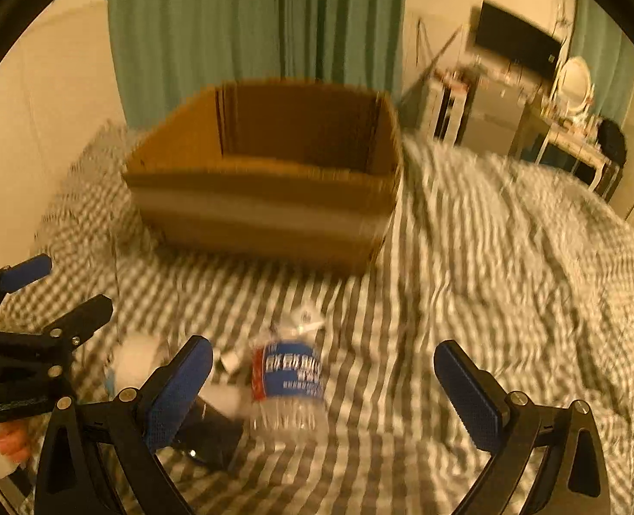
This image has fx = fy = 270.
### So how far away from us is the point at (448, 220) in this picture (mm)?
Somewhere near 339 millimetres.

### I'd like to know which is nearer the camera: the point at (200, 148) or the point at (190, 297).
the point at (190, 297)

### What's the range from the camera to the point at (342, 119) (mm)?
Roughly 364 millimetres from the viewpoint.

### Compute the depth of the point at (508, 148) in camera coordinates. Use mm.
Looks like 1534 millimetres.

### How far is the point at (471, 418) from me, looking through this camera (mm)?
Maybe 68 millimetres.

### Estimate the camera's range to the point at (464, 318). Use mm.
Depth: 256 millimetres.

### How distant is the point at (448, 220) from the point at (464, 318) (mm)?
They're about 146 millimetres apart.

